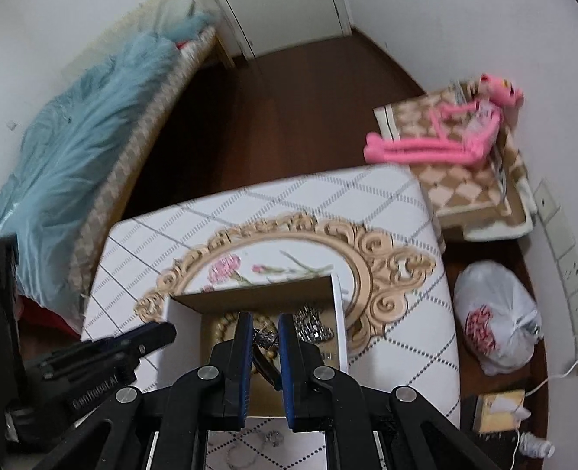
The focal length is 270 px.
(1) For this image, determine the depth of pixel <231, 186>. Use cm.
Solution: around 111.3 centimetres
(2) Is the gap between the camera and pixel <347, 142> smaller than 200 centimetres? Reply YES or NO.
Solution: YES
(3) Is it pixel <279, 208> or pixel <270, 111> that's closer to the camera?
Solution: pixel <279, 208>
